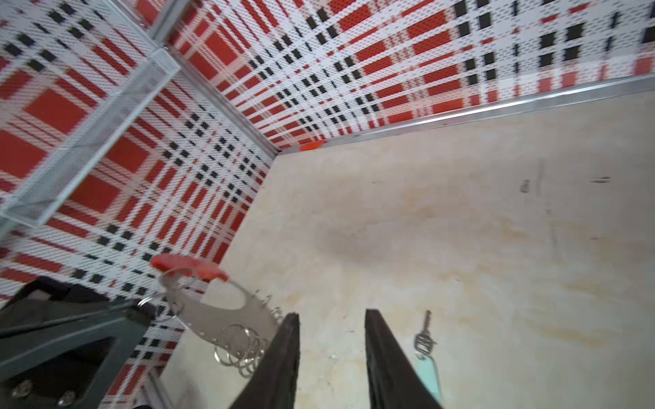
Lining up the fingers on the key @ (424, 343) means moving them 130 mm to the right and 221 mm down.
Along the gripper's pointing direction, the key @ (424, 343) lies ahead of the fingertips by 137 mm.
